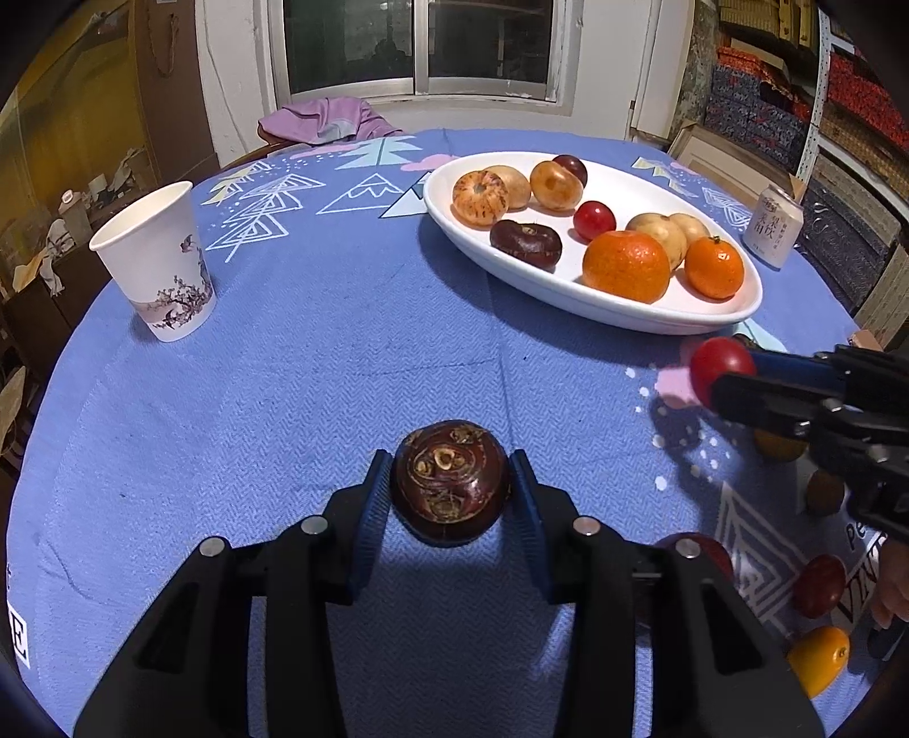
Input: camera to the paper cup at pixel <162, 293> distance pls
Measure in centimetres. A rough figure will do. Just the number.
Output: 14
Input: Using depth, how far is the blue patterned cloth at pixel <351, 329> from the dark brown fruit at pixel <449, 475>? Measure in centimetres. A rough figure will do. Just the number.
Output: 10
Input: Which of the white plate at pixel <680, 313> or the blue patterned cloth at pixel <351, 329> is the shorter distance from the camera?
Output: white plate
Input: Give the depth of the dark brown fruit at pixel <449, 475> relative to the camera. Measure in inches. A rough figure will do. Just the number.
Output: 4
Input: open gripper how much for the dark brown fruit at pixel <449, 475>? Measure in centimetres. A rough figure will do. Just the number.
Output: 4
